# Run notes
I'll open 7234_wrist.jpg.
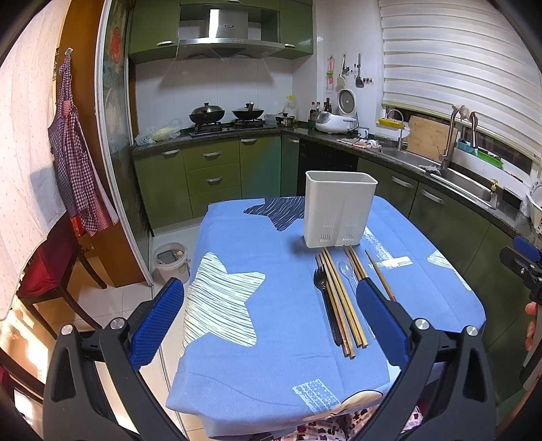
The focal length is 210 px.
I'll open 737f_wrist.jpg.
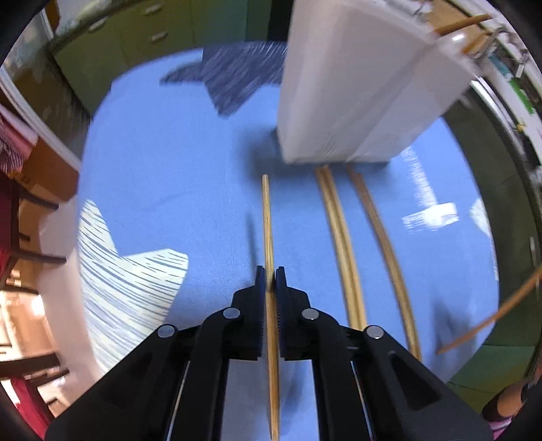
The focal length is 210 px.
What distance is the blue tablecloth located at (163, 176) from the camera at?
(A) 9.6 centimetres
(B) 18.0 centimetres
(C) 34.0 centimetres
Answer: B
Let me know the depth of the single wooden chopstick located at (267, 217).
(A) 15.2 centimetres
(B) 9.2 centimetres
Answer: A
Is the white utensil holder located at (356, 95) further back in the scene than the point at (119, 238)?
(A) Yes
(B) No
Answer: B
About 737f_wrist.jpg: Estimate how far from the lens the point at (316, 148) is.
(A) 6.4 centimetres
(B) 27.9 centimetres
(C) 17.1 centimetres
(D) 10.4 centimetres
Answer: C
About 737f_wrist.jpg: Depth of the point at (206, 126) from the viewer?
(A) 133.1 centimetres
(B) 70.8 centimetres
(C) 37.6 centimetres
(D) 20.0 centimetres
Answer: D
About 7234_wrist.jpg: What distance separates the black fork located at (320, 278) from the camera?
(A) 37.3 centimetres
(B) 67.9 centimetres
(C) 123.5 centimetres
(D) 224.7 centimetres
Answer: A
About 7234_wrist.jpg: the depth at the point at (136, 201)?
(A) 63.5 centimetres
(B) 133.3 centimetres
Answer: B
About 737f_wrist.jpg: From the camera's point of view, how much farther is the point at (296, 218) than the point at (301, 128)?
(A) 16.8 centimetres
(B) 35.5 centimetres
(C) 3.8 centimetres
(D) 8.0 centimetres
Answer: C
